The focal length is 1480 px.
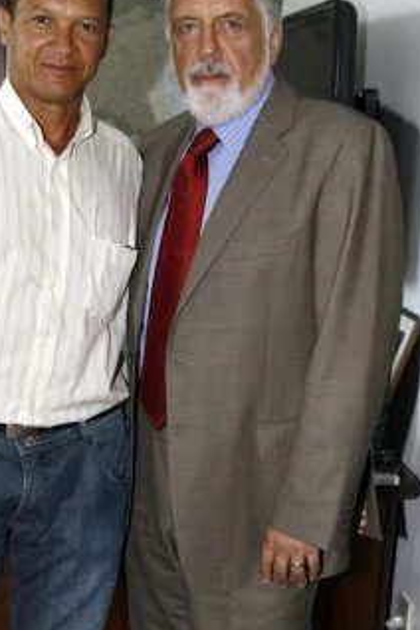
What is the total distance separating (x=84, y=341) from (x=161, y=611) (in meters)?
0.47

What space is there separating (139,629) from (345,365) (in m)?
0.63

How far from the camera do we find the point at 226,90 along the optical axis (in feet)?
7.36

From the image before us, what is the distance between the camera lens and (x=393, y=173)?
86.1 inches

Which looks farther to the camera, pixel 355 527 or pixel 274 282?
pixel 355 527

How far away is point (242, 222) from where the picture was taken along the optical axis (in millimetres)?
2182

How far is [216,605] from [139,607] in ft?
0.77

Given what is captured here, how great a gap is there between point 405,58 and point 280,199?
1.48 meters

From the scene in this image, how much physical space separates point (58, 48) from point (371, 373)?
661 mm

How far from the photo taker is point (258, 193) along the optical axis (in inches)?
86.0

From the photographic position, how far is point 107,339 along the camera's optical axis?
234 centimetres

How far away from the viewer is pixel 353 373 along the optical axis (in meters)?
2.13

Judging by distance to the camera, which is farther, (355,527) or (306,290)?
(355,527)

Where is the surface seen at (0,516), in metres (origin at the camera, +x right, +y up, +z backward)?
(-0.32, -0.31, -2.27)

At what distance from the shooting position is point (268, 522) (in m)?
2.23

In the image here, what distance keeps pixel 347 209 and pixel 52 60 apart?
487 mm

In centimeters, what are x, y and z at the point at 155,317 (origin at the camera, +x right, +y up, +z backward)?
(-8, 0, -231)

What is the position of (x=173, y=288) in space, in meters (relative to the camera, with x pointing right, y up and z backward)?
(-0.06, 0.04, -2.27)

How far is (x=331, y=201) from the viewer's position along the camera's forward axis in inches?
84.8

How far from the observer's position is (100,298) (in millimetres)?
2306
